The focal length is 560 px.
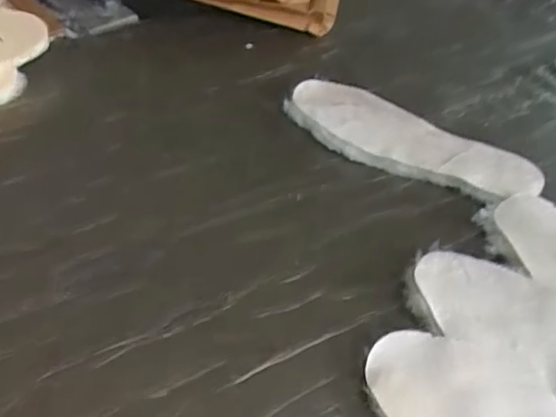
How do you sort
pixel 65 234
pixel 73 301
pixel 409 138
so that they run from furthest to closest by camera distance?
pixel 409 138, pixel 65 234, pixel 73 301

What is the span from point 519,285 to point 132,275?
0.985 feet

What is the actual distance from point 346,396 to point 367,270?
116 mm

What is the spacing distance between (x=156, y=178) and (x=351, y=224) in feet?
0.63

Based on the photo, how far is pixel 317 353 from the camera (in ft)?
1.32

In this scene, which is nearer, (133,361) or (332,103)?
(133,361)

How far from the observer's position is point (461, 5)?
0.80 m

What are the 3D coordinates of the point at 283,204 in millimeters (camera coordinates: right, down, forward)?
(5, -4, 509)

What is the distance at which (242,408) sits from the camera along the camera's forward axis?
1.212ft

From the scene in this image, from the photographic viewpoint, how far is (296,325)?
16.40 inches

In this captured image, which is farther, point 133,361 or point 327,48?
point 327,48

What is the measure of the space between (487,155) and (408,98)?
13.4 centimetres

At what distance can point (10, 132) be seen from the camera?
1.870ft

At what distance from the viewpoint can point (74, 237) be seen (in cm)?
47.7

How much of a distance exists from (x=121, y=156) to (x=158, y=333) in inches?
8.69

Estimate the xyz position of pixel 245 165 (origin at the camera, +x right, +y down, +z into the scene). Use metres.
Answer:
(-0.032, -0.042, 0.543)

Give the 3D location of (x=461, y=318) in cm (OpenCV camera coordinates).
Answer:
(13.3, 8.0, 41.0)

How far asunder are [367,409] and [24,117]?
462 mm

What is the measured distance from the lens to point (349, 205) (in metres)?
0.51

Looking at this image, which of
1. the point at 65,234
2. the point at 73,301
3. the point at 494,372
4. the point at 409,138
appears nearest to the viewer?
the point at 494,372

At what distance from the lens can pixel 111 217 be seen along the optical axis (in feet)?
1.62

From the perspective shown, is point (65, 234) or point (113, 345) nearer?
point (113, 345)

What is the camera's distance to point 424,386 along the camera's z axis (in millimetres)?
366
